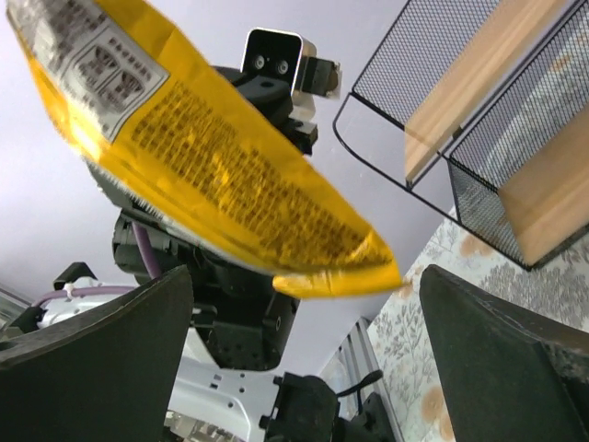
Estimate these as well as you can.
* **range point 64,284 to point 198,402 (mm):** 179
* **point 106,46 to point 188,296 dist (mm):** 83
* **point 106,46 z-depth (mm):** 108
